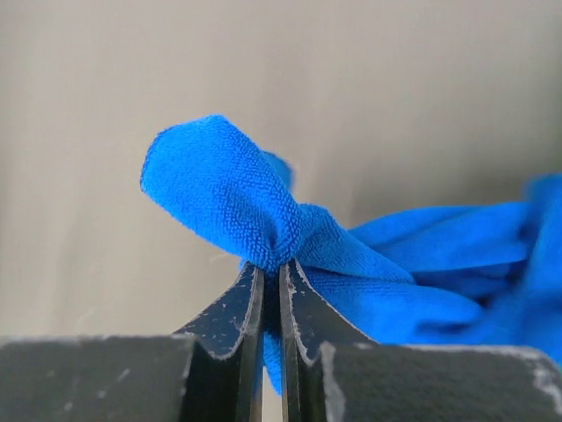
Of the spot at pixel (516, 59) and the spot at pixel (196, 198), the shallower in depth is the spot at pixel (196, 198).
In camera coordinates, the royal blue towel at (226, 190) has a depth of 0.134 m.
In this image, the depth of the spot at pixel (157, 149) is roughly 0.146 m.
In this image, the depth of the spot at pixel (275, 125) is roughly 0.371 m.
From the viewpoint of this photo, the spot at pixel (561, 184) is 0.242 m away.
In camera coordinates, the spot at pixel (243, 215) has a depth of 0.131 m.
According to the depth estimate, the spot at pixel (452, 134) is 0.335 m from the camera.
